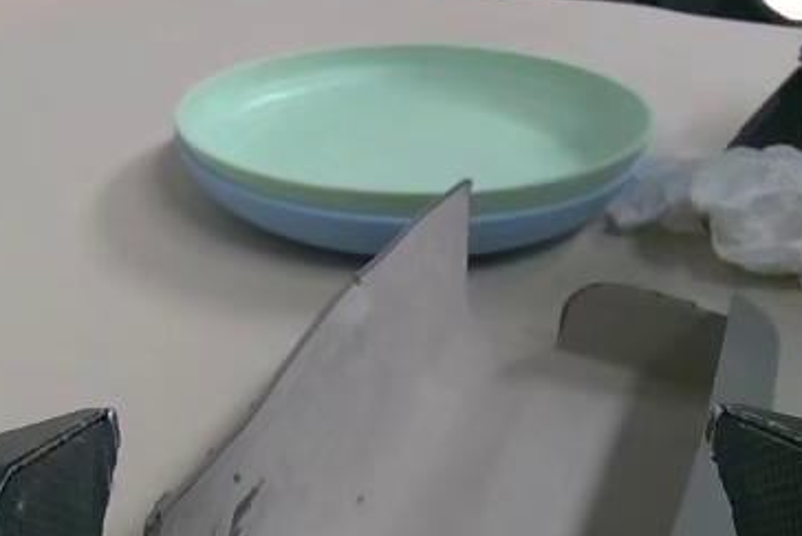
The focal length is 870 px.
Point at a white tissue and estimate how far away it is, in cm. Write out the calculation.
Pixel: (767, 204)
Edges: (731, 264), (747, 148)
Span in pixels = sqrt((747 - 731)^2 + (264 - 148)^2) = 117 px
Real span: about 3.5 cm
Distance = focal length * real span / span in pixels = 870 * 3.5 / 117 = 26.0 cm
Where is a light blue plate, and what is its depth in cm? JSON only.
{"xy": [327, 228], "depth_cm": 26.5}
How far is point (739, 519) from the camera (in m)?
0.10
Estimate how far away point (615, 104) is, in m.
0.33
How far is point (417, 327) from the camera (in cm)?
20.1
